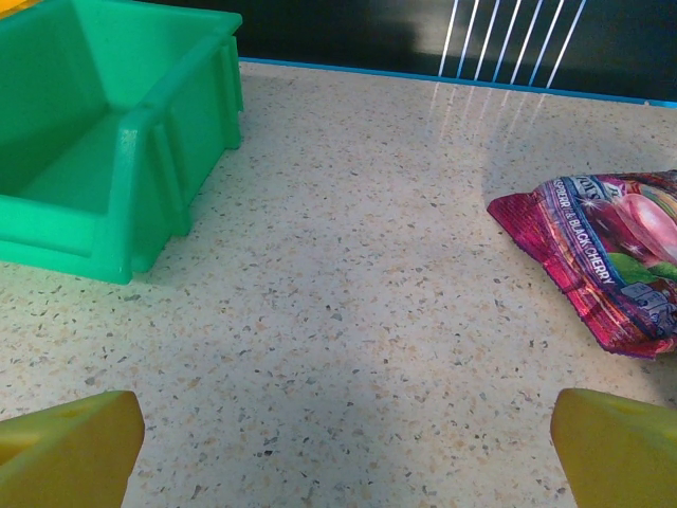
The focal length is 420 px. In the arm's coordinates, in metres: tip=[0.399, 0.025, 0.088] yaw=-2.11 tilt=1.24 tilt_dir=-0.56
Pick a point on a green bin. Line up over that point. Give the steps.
Green bin: at (121, 92)
Spot straight below the gripper: (330, 505)
Error right in the image ~ -0.160 m
Error up in the image ~ 0.257 m
Image right, in the arm's axes = (cos(yaw), sin(yaw)) = (cos(-2.11), sin(-2.11)) = (-0.513, -0.858)
Image up, in the arm's axes = (-sin(yaw), cos(yaw)) = (0.858, -0.513)
Move = error right * image right + error up * image up = -0.160 * (-0.513, -0.858) + 0.257 * (0.858, -0.513) = (0.303, 0.005) m
Target = tip + move = (0.399, 0.025) + (0.303, 0.005) = (0.702, 0.030) m
Distance to move = sqrt(0.303**2 + 0.005**2) = 0.303 m
Lined up before the move (within 0.02 m)? 0.303 >= 0.02, so no
